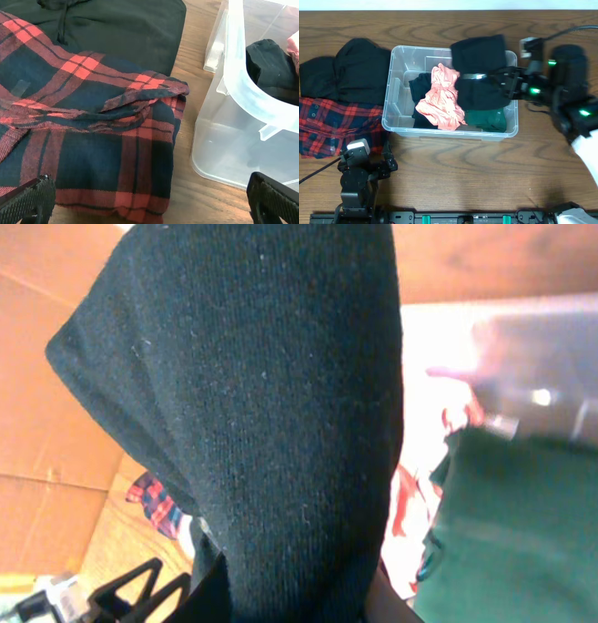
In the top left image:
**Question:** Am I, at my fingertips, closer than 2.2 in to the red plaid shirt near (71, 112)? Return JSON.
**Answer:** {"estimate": false}

